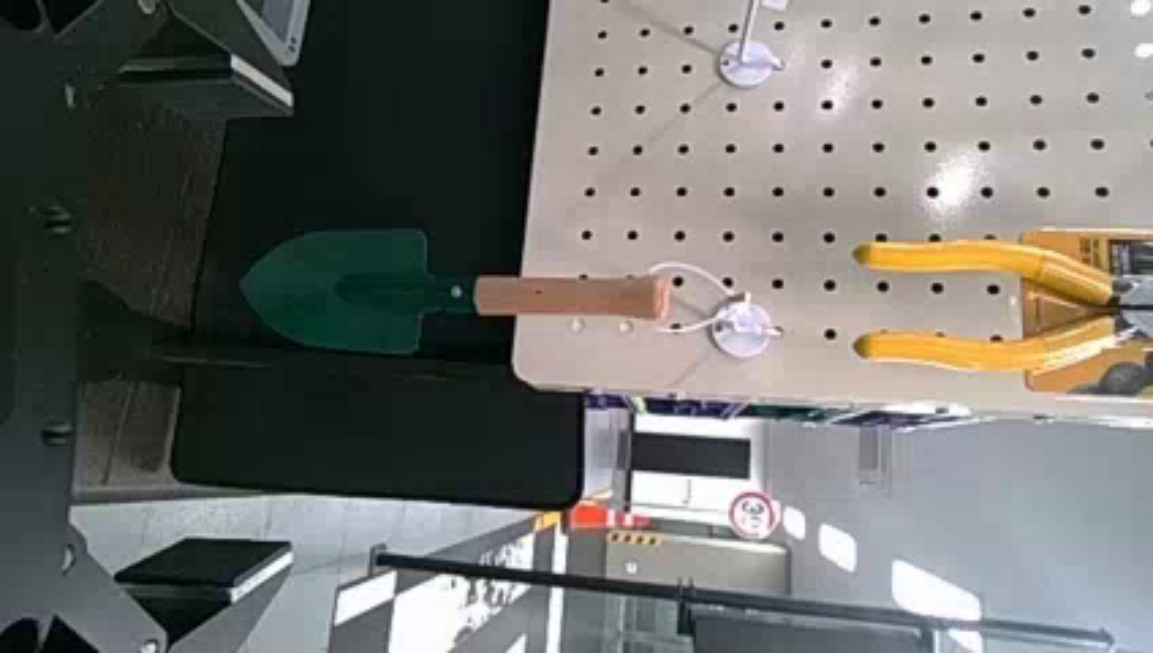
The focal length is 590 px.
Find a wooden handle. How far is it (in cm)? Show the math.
Pixel: (621, 297)
Edge pixels: (477, 299), (670, 299)
Size in pixels = 670 - 477 = 193 px
Physical size: about 8.8 cm
Distance from the camera = focal length * physical size / size in pixels = 590 * 8.8 / 193 = 26.9 cm
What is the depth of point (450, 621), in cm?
261.7
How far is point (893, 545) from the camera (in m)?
3.626
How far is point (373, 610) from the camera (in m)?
2.038
